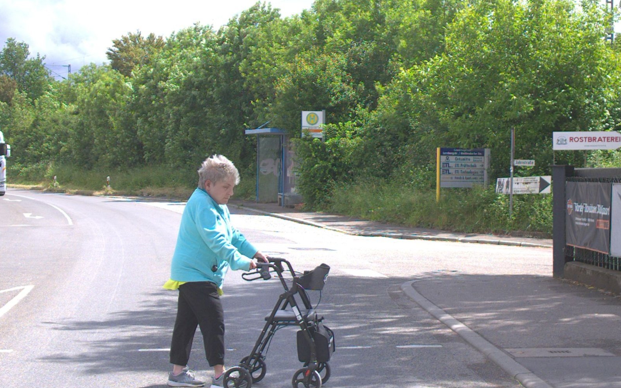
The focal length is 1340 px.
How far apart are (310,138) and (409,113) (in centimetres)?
596

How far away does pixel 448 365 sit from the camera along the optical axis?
33.3ft

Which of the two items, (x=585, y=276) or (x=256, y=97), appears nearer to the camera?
(x=585, y=276)

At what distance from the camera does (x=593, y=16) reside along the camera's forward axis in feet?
123

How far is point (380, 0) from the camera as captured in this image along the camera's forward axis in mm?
49619

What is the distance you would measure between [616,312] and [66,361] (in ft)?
18.5

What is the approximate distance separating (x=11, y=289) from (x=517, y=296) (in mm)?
6146

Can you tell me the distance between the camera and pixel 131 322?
42.5 feet

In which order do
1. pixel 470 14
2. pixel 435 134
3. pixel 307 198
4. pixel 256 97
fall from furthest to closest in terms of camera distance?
1. pixel 256 97
2. pixel 307 198
3. pixel 435 134
4. pixel 470 14

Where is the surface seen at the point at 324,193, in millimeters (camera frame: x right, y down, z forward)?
(488, -5, 45525)

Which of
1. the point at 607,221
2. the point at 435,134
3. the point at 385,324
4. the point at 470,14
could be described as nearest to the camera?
the point at 385,324

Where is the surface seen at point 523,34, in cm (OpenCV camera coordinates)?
(578, -430, 3645)

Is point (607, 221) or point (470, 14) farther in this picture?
point (470, 14)

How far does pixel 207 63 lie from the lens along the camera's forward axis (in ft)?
212

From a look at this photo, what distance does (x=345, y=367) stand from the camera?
987 centimetres

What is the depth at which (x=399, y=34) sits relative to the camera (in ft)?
155

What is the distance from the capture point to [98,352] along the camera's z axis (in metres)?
11.1

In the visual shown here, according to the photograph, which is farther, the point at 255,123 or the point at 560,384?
the point at 255,123

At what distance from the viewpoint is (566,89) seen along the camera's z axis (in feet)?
120

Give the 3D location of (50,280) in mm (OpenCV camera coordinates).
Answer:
(-3498, 1151, 17983)

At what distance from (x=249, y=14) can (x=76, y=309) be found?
52.4 metres

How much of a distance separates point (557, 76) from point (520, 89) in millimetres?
1156

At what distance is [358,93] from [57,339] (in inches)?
1380
